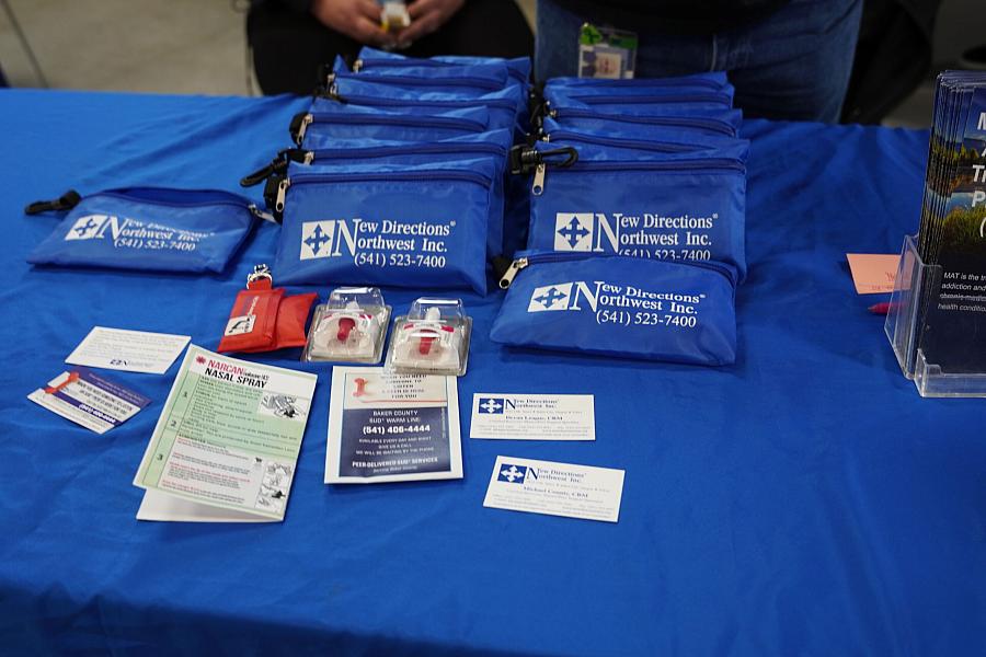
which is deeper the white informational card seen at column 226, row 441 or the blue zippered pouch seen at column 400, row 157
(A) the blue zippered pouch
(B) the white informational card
(A) the blue zippered pouch
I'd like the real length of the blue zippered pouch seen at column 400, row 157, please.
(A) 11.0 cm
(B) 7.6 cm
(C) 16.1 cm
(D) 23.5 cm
(D) 23.5 cm
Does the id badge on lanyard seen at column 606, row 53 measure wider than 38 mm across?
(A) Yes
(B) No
(A) Yes
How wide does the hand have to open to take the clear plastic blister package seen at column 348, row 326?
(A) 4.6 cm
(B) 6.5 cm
(B) 6.5 cm
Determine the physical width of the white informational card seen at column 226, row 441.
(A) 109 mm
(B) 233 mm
(A) 109 mm
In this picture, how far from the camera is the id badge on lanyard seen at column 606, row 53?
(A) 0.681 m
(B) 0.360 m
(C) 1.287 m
(C) 1.287 m
